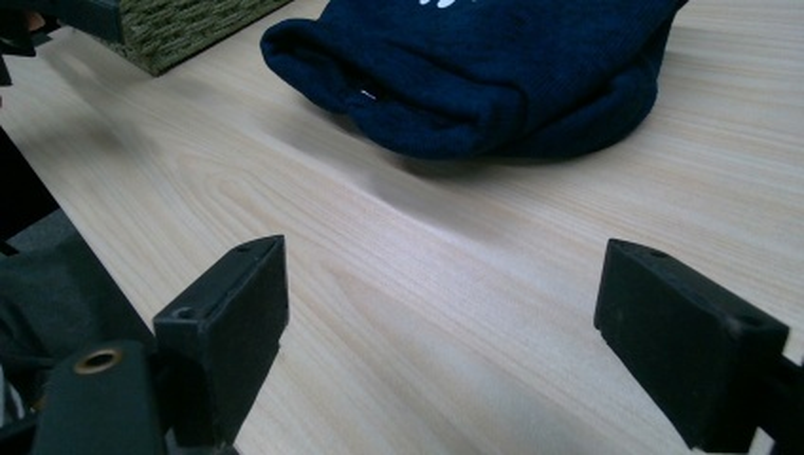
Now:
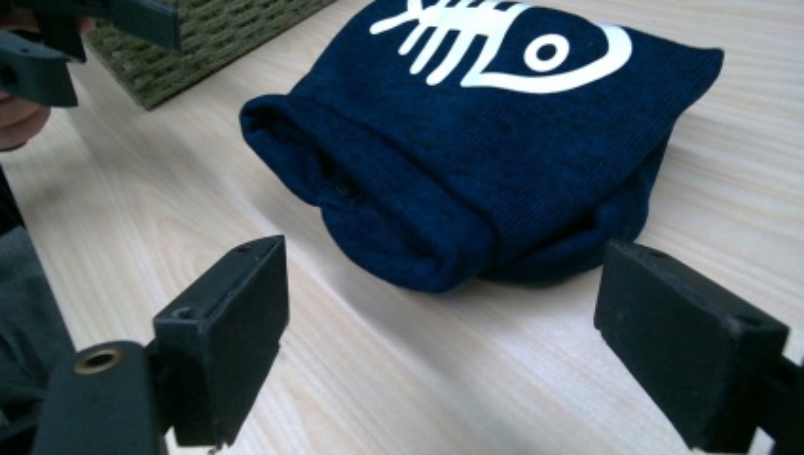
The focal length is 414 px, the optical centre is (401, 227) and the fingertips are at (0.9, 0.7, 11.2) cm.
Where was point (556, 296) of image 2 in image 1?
[579, 170]
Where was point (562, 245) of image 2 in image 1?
[584, 110]
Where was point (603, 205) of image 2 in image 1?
[619, 76]
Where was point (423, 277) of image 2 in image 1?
[459, 138]
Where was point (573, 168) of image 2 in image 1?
[588, 43]
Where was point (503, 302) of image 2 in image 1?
[528, 180]
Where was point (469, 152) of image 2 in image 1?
[489, 41]
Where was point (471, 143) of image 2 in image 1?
[490, 33]
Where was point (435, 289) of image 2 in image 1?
[471, 147]
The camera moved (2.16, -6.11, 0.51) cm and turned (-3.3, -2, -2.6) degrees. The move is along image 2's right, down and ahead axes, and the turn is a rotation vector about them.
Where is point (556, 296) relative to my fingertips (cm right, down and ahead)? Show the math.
In image 1: (579, 170)
Lens distortion: small
Without the rotation = (579, 170) rotated by (3.3, 2, 2.6) degrees = (601, 153)
Parallax in y = 153 - 296 = -143 px
Pixels from centre = 153 - 227 = -74 px
Depth = (focal length * move down - pixels from centre * move ahead) / parallax = (414 * (-6.11) - (-74) * 0.51) / (-143) = (-2529.54 - (-37.74)) / (-143) = -2491.8 / (-143) = 17.4 cm
Right of the camera = (x - centre x) * depth / focal length = (556 - 401) * 17.4 / 414 = 6.5 cm
Down from the camera = (y - centre y) * depth / focal length = (296 - 227) * 17.4 / 414 = 2.9 cm
From the fingertips = (right, down, depth) - fingertips = (6.5, 2.9, 17.4) - (0.9, 0.7, 11.2) = (5.6, 2.2, 6.2) cm
Is that point where the fingertips would close? no
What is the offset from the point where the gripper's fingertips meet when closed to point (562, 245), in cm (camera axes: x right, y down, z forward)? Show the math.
In image 1: (584, 110)
Lens distortion: small
Without the rotation = (584, 110) rotated by (3.3, 2, 2.6) degrees = (611, 91)
Parallax in y = 91 - 245 = -154 px
Pixels from centre = 91 - 227 = -136 px
Depth = (focal length * move down - pixels from centre * move ahead) / parallax = (414 * (-6.11) - (-136) * 0.51) / (-154) = (-2529.54 - (-69.36)) / (-154) = -2460.18 / (-154) = 16.0 cm
Right of the camera = (x - centre x) * depth / focal length = (562 - 401) * 16.0 / 414 = 6.2 cm
Down from the camera = (y - centre y) * depth / focal length = (245 - 227) * 16.0 / 414 = 0.7 cm
From the fingertips = (right, down, depth) - fingertips = (6.2, 0.7, 16.0) - (0.9, 0.7, 11.2) = (5.3, 0.0, 4.8) cm
Is that point where the fingertips would close? no
